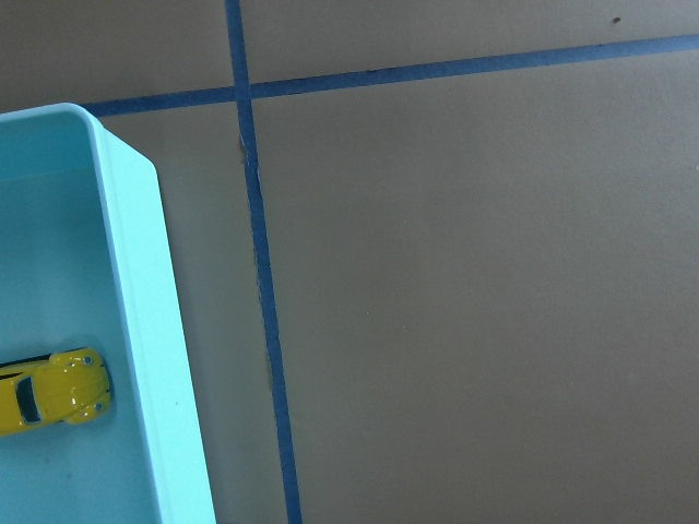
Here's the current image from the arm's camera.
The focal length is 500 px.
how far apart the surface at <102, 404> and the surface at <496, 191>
0.310 m
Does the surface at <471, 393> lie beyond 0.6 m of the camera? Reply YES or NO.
NO
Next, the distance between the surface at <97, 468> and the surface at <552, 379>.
0.329 m
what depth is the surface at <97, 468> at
0.356 m
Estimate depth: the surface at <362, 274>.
0.357 m
